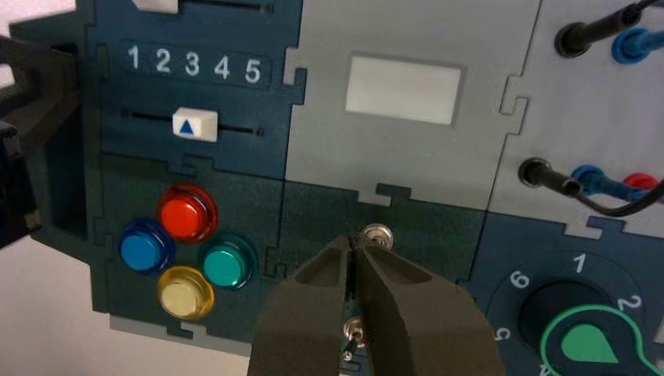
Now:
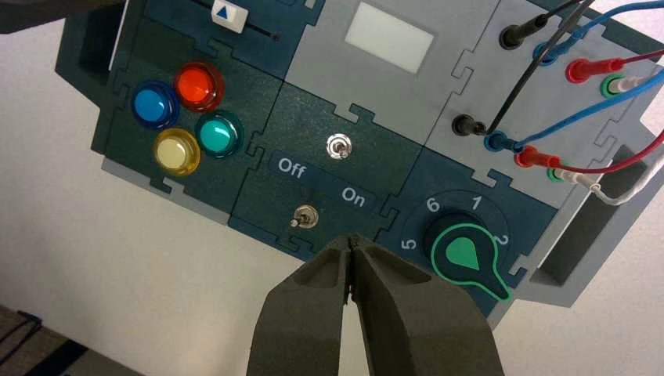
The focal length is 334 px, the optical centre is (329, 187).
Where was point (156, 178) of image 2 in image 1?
[172, 326]
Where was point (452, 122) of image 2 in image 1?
[519, 172]
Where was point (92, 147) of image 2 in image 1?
[94, 308]
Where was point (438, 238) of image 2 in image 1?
[548, 331]
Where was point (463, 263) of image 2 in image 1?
[593, 358]
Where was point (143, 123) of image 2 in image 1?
[139, 272]
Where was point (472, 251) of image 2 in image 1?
[601, 340]
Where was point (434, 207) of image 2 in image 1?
[523, 282]
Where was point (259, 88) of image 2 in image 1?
[258, 197]
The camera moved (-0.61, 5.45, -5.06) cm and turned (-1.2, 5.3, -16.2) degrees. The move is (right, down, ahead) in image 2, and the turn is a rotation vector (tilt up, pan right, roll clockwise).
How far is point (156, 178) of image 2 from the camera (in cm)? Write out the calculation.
Match in image 1: (172, 326)
Lens distortion: small
Without the rotation = (172, 326) rotated by (1.2, -5.3, 16.2) degrees = (100, 269)
Disparity in y = 269 − 178 = 91 px
Pixels from centre = 269 − 187 = 82 px
Depth = (focal length × move down − pixels from centre × move ahead) ÷ disparity = (334 × 5.45 − 82 × (-5.06)) ÷ 91 = (1820.3 − (-414.92)) ÷ 91 = 2235.22 ÷ 91 = 24.6 cm
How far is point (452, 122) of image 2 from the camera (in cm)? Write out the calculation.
Match in image 1: (519, 172)
Lens distortion: small
Without the rotation = (519, 172) rotated by (1.2, -5.3, 16.2) degrees = (478, 213)
Disparity in y = 213 − 122 = 91 px
Pixels from centre = 213 − 187 = 26 px
Depth = (focal length × move down − pixels from centre × move ahead) ÷ disparity = (334 × 5.45 − 26 × (-5.06)) ÷ 91 = (1820.3 − (-131.56)) ÷ 91 = 1951.86 ÷ 91 = 21.4 cm
